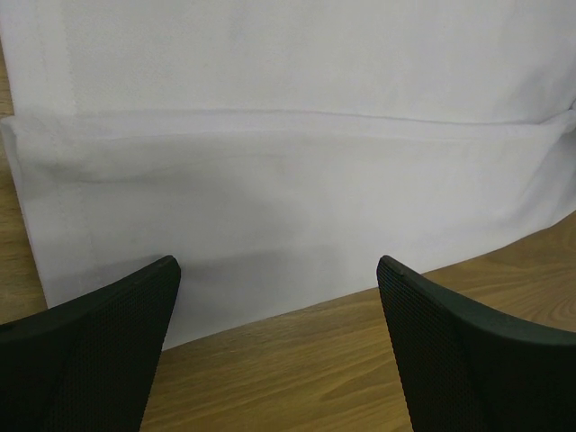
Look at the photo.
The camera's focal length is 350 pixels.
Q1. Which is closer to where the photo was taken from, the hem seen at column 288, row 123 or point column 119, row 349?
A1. point column 119, row 349

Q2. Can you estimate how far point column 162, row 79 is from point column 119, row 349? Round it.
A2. 10 cm

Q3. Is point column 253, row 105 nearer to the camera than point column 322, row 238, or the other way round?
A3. point column 253, row 105

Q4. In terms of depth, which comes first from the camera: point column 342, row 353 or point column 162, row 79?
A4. point column 162, row 79

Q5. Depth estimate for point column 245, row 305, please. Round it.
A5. 17 cm

